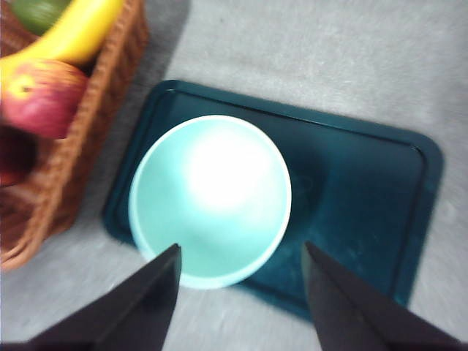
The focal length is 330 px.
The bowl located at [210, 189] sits 175 millimeters from the gripper's fingertips.
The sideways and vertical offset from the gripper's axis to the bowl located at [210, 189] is 27 millimeters left and 48 millimeters down.
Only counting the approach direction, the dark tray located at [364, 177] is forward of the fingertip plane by 141 millimeters.
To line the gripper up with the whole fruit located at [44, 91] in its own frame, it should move 163 millimeters left and 37 millimeters up.
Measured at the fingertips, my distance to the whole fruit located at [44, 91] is 246 millimeters.
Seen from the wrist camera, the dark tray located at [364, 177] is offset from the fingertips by 99 millimeters right.
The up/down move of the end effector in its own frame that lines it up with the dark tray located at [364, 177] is 26 millimeters down.
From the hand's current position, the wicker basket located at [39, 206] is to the left.
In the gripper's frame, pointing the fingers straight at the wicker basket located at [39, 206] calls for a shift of 161 millimeters left and 48 millimeters down.
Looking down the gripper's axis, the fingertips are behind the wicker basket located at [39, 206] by 135 millimeters.
